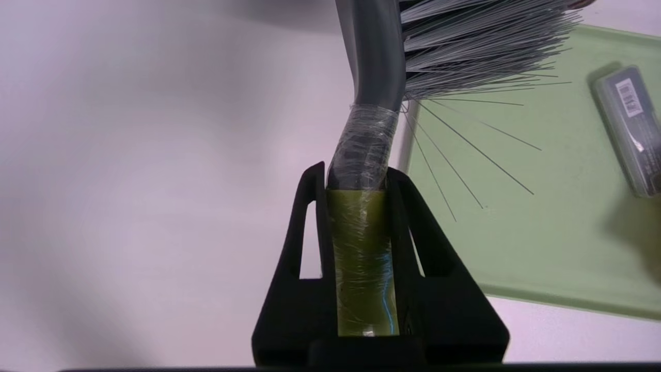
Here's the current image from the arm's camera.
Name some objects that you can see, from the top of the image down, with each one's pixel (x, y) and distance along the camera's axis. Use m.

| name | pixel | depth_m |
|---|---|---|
| gray plastic box | [632, 122] | 0.310 |
| green tray | [583, 239] | 0.334 |

